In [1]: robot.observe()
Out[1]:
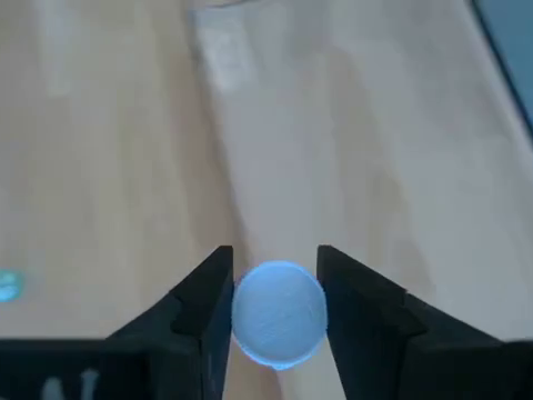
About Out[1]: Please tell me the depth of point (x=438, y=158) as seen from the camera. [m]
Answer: About 0.233 metres
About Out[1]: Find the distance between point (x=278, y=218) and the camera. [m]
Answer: About 0.221 metres
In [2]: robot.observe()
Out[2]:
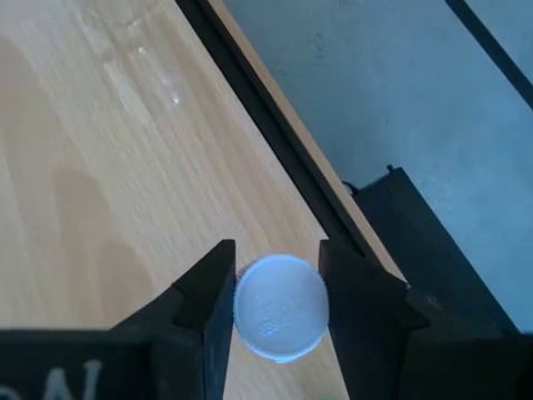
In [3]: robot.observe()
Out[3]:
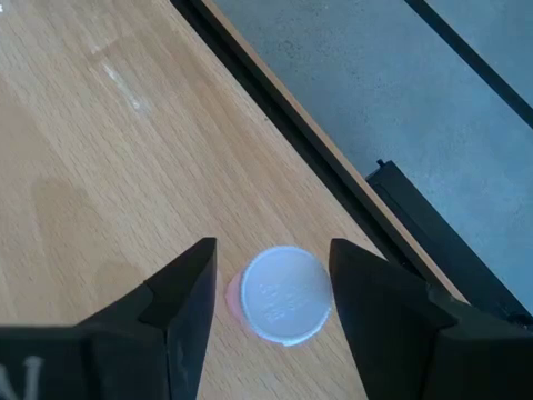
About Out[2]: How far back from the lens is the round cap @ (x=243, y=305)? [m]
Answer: About 0.088 metres
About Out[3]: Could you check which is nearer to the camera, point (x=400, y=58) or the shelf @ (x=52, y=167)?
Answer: The shelf @ (x=52, y=167)
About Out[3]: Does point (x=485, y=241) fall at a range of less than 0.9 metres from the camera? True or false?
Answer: False
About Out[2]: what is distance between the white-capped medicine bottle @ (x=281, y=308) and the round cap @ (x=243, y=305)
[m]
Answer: About 0.009 metres
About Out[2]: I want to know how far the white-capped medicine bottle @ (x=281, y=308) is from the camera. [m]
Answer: About 0.090 metres
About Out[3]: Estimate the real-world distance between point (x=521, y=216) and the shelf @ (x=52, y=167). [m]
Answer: About 1.540 metres
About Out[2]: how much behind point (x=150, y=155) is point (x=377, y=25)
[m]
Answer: About 1.189 metres
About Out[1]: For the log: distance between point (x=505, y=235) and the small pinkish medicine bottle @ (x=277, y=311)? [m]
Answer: About 0.194 metres
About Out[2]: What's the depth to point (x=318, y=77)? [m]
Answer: About 1.273 metres
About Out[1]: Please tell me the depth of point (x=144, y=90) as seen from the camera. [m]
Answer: About 0.284 metres
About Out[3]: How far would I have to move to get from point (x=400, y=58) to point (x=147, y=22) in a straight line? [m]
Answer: About 1.438 metres
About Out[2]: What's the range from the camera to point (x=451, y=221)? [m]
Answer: About 1.249 metres
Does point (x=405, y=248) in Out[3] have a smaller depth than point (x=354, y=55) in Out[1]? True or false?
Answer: True
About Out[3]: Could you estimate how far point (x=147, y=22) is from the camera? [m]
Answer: About 0.180 metres
